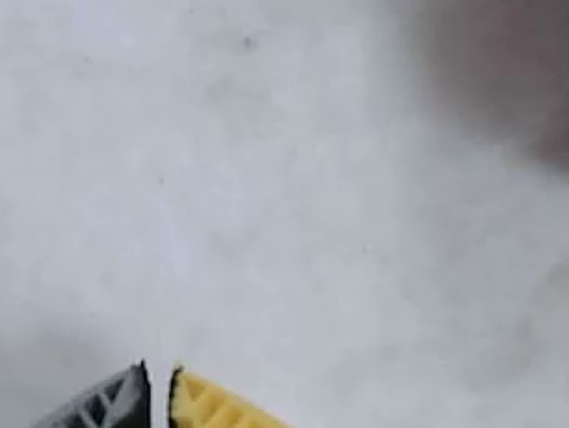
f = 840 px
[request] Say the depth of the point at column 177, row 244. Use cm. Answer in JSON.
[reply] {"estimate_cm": 13.4}
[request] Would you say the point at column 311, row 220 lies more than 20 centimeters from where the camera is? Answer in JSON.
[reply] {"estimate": false}
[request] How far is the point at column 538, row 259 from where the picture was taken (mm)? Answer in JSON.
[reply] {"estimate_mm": 147}
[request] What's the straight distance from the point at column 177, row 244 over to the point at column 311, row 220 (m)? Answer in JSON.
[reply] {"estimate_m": 0.022}
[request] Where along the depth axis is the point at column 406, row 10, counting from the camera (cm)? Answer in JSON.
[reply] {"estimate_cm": 14.3}
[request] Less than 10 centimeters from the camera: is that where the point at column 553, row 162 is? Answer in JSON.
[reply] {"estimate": false}
